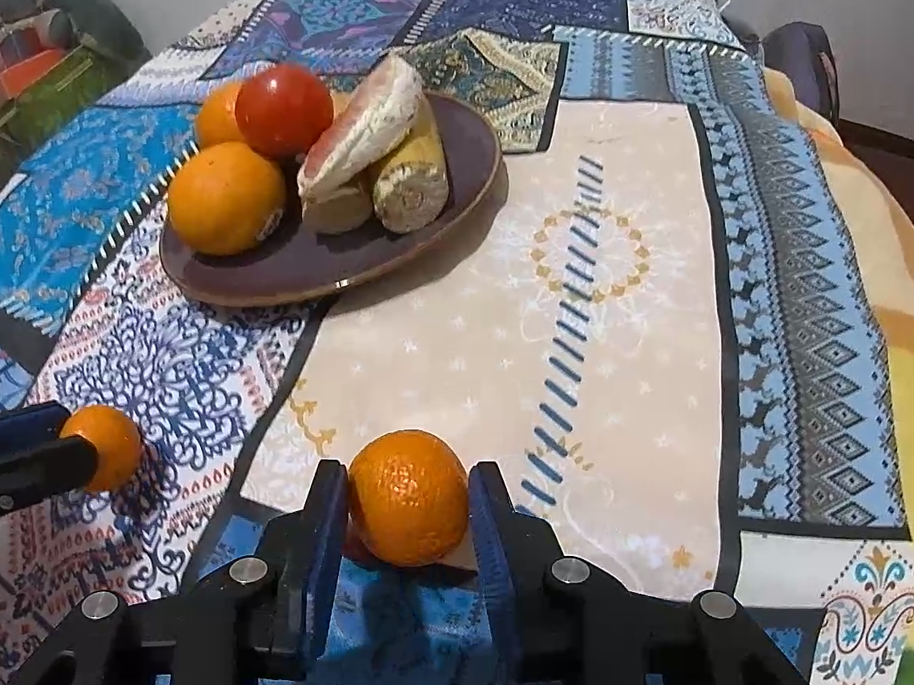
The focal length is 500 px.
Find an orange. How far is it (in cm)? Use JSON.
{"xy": [406, 479], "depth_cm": 12.1}
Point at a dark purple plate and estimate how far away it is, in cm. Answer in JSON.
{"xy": [299, 262], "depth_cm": 23.7}
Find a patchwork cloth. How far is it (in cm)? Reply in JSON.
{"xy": [704, 352], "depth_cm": 17.0}
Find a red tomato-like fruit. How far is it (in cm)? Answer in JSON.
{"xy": [286, 103], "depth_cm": 21.1}
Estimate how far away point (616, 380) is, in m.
0.174
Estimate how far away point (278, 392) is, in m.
0.193
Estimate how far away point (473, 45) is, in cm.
34.9
